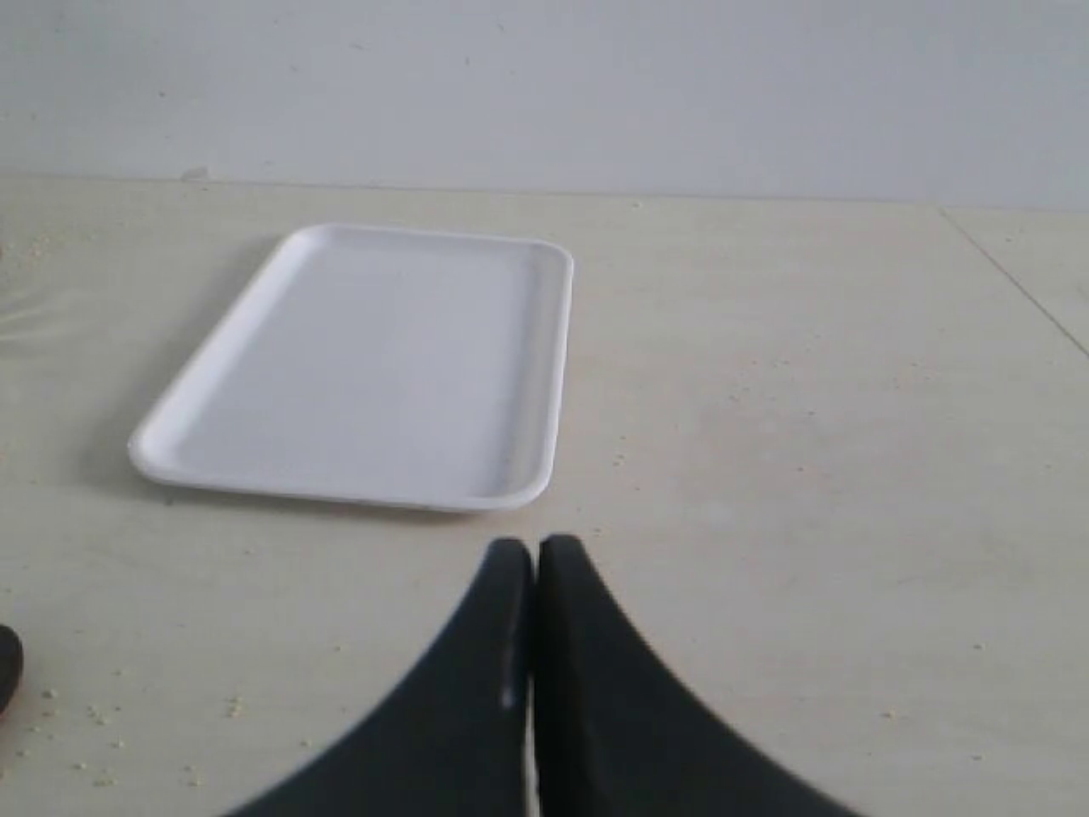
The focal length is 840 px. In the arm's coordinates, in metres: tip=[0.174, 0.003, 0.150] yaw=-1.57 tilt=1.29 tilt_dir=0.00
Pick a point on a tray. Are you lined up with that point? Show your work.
Tray: at (383, 366)
Going straight down, the gripper lands: below the image
Offset right in the image ≈ -0.082 m
Offset up in the image ≈ 0.300 m
Image right, in the arm's axes = (cos(yaw), sin(yaw)) = (cos(-1.57), sin(-1.57)) = (0.001, -1.000)
Image up, in the arm's axes = (-sin(yaw), cos(yaw)) = (1.000, 0.001)
Move = offset right * image right + offset up * image up = -0.082 * (0.001, -1.000) + 0.300 * (1.000, 0.001) = (0.300, 0.082) m
New position = tip + move = (0.174, 0.003) + (0.300, 0.082) = (0.474, 0.085) m
Length of the move = sqrt(0.300^2 + 0.082^2) = 0.311 m
Lined up (within 0.02 m)? 0.311 >= 0.02, so no
